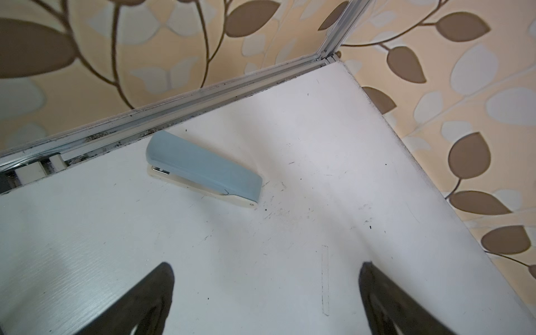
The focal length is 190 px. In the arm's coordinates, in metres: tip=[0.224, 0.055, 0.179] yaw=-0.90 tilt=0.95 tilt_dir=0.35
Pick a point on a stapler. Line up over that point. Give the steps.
Stapler: at (203, 167)
Spot straight below the gripper: (211, 263)
Gap right in the image ≈ -0.028 m
Gap up in the image ≈ 0.098 m
Image right, in the arm's axes = (cos(yaw), sin(yaw)) = (cos(-0.90), sin(-0.90)) = (0.622, -0.783)
Image up, in the arm's axes = (-sin(yaw), cos(yaw)) = (0.783, 0.622)
Move = gap right × image right + gap up × image up = -0.028 × (0.622, -0.783) + 0.098 × (0.783, 0.622) = (0.059, 0.083) m
Goal = tip + move = (0.224, 0.055) + (0.059, 0.083) = (0.283, 0.138) m
Distance to move = √(0.059² + 0.083²) = 0.102 m
Lined up to begin with (within 0.02 m)? 0.102 ≥ 0.02, so no
